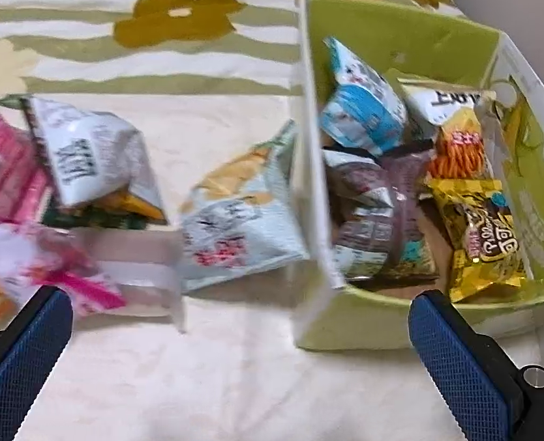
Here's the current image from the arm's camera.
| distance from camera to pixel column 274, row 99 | 471mm |
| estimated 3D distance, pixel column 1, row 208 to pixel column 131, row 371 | 189mm |
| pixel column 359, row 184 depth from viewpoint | 305mm |
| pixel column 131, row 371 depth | 292mm |
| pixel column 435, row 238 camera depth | 369mm |
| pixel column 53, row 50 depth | 723mm |
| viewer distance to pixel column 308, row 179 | 260mm |
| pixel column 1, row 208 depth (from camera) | 309mm |
